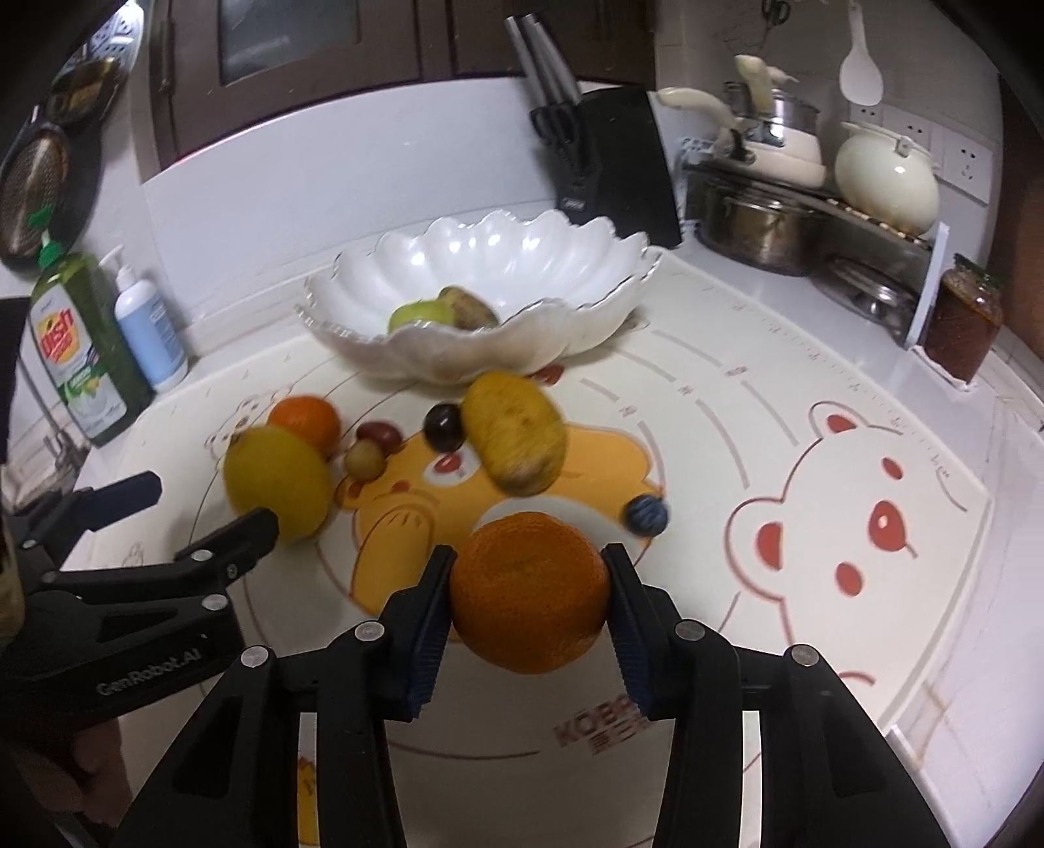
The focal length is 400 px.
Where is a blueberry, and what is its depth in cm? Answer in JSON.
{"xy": [646, 516], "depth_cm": 17.3}
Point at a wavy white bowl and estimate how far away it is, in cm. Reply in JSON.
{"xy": [560, 287], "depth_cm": 36.1}
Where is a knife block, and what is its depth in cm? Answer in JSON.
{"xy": [625, 184], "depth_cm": 39.0}
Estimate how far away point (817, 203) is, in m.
0.321
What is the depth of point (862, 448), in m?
0.208
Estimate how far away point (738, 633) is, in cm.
14.0
